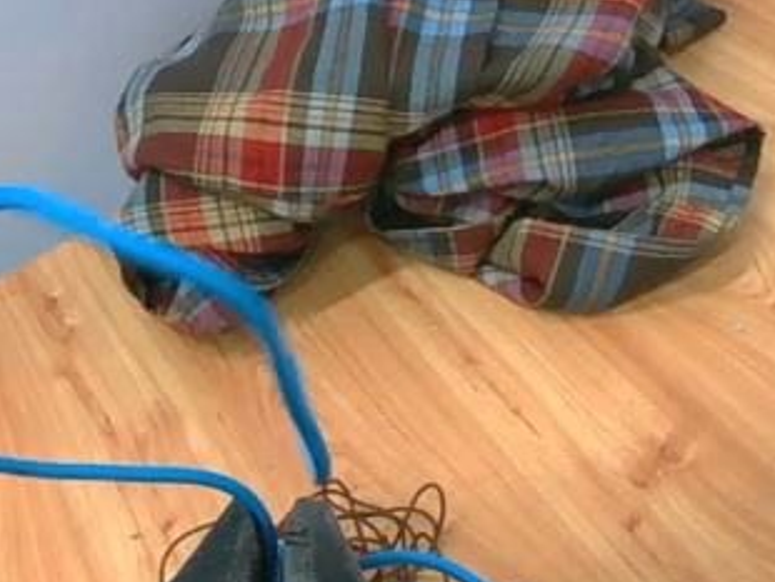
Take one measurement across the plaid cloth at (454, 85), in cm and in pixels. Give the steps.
True size ≈ 27.5 cm
Endpoints: (120, 104), (674, 73)
Size in pixels = √((674 - 120)² + (104 - 73)²) = 555 px
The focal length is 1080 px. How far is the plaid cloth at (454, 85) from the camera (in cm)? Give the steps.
Depth = focal length · true size / size in pixels = 1080 · 27.5 / 555 = 53.5 cm
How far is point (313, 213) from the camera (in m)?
0.514
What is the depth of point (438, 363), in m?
0.518
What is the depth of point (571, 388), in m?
0.492
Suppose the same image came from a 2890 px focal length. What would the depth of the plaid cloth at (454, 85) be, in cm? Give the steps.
Depth = focal length · true size / size in pixels = 2890 · 27.5 / 555 = 143.2 cm
